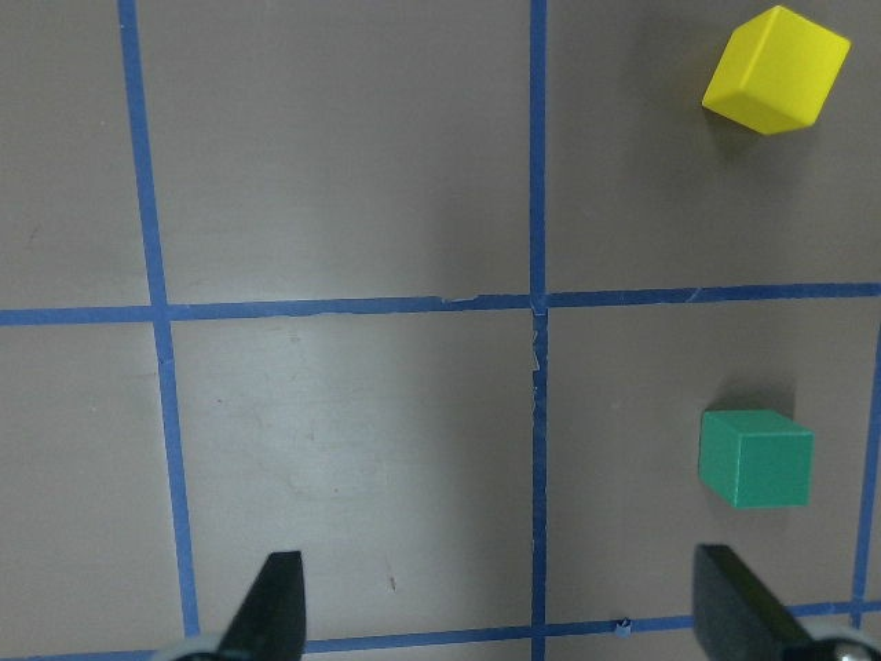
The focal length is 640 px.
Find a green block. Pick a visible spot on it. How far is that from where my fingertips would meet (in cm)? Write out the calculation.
Where the fingertips would meet: at (493, 562), depth ≈ 16.0 cm
Green block: at (756, 456), depth ≈ 39.3 cm
Forward = object depth − fingertip depth = 39.3 − 16.0 = 23.3 cm
Right of the fingertips ≈ 18.0 cm
Down from the fingertips ≈ 1.9 cm
Total distance = √(forward² + right² + down²) = √(23.3² + 18.0² + 1.9²) = 29.5 cm
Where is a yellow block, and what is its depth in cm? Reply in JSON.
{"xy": [775, 66], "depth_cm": 35.2}
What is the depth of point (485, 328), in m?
0.419
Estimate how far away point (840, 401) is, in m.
0.444
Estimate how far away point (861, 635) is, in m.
0.479
